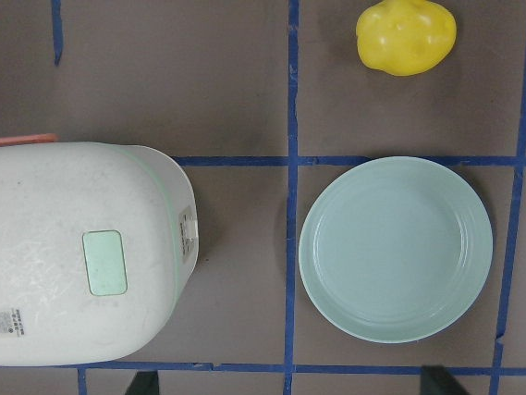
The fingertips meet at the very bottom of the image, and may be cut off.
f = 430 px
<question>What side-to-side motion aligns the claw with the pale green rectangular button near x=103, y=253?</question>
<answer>11.5 cm to the left</answer>
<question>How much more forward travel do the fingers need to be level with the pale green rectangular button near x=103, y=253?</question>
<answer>roughly 13.4 cm</answer>
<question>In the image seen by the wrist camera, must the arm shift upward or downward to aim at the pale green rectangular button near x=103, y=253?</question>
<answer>up</answer>
